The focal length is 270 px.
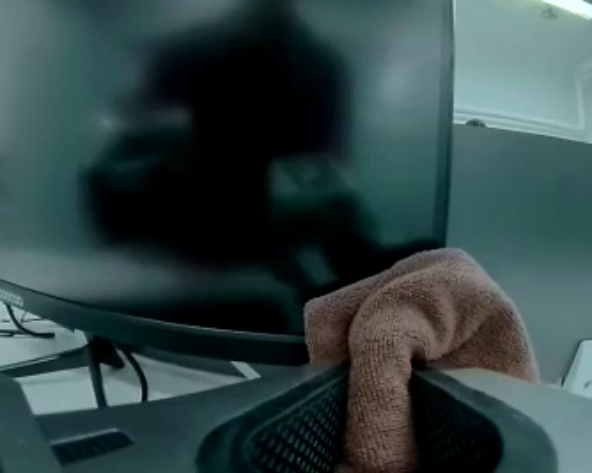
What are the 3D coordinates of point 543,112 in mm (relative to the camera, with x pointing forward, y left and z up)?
(2005, -2732, 1474)

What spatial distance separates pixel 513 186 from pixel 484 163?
0.105ft

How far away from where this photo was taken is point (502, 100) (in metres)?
2.167

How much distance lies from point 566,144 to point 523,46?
3.642 m

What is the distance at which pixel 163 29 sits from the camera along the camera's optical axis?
0.488 feet

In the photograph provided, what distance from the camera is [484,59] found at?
214.7 centimetres

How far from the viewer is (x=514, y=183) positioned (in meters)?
0.164

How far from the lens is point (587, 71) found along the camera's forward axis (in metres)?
1.559

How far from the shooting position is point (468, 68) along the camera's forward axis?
223.6 centimetres

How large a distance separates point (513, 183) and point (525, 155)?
0.089 feet

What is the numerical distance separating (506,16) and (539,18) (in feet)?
1.281

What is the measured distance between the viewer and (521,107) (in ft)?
6.872

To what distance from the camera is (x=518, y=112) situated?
212.1 cm

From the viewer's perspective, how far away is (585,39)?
138.6 centimetres

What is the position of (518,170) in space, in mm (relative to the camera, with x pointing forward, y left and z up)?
(161, -175, 54)

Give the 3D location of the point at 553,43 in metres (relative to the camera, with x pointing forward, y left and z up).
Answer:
(1.693, -2.804, 2.337)
